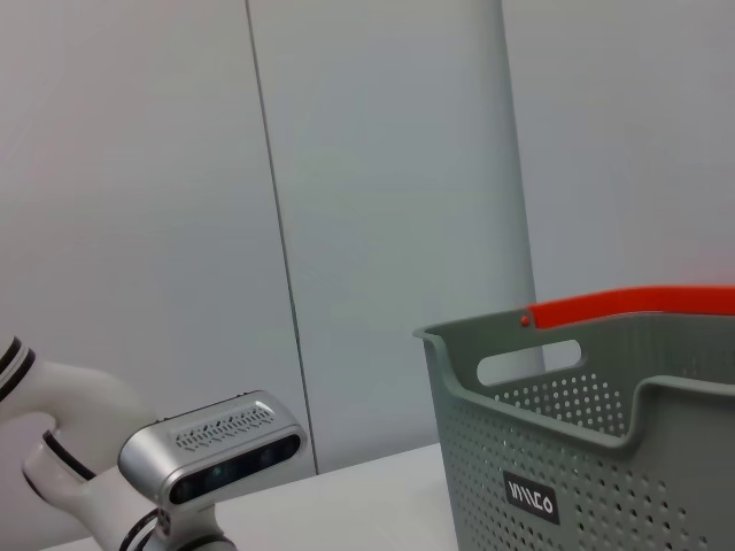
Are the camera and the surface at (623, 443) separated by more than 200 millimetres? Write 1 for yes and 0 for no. 1
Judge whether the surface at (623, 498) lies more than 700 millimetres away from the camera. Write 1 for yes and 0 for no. 0
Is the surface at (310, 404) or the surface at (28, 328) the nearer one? the surface at (28, 328)
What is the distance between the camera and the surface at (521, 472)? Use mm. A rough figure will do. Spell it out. four hundred thirty-three millimetres
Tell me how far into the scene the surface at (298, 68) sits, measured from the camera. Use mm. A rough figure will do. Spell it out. eight hundred fifty-seven millimetres
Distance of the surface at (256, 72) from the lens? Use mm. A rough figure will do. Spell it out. eight hundred forty millimetres
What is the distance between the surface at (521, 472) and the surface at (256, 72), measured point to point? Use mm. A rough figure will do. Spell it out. five hundred ninety-five millimetres
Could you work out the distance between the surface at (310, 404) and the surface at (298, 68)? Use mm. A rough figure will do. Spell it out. four hundred nineteen millimetres
